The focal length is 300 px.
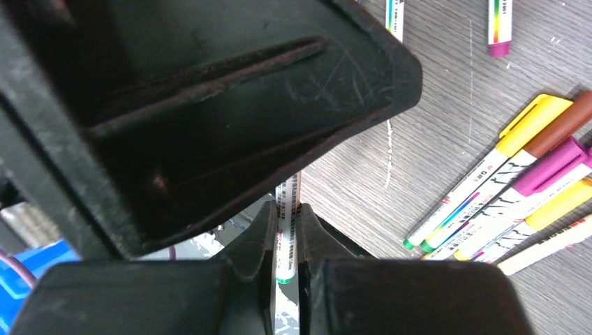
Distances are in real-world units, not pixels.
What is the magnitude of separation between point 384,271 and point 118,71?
0.05 metres

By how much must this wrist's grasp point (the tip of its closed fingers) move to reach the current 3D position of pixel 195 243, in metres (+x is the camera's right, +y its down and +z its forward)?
(-0.115, 0.070, 0.219)

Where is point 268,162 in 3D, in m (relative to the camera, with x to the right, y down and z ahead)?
(-0.005, -0.002, 0.069)

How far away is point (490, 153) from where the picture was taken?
194 mm

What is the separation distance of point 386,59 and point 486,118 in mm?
155

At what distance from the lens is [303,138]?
73 millimetres

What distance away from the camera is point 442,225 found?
22.3 cm

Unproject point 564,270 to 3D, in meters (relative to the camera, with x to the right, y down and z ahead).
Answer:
(0.188, 0.069, 0.207)

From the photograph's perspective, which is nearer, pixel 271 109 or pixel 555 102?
pixel 271 109

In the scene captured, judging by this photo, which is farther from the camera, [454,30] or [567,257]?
[567,257]

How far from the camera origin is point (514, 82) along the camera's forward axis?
17.9 cm

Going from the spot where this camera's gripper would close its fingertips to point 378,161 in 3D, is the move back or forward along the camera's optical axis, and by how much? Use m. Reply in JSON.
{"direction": "forward", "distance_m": 0.085}

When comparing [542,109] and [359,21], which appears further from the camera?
[542,109]

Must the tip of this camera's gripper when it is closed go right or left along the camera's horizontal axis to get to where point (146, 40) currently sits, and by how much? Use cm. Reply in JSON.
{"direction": "left", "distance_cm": 2.3}

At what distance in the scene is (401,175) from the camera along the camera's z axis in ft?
0.76

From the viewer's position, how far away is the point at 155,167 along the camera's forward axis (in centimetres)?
6.0

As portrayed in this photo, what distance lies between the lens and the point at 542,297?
8.67 inches

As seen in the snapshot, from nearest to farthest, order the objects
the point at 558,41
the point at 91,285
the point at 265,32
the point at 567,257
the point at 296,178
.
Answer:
the point at 91,285
the point at 265,32
the point at 296,178
the point at 558,41
the point at 567,257

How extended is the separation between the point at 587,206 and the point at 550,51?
10.0 cm

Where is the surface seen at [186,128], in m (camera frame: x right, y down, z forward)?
(-0.021, -0.009, 0.060)

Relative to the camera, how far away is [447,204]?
216 millimetres

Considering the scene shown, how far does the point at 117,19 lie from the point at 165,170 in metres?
0.03

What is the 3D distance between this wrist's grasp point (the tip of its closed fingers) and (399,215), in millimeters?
132

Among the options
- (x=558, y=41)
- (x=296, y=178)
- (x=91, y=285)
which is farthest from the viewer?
(x=558, y=41)

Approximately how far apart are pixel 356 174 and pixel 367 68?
17.8 cm

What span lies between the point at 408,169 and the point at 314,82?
0.587 feet

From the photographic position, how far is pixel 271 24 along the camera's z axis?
0.06m
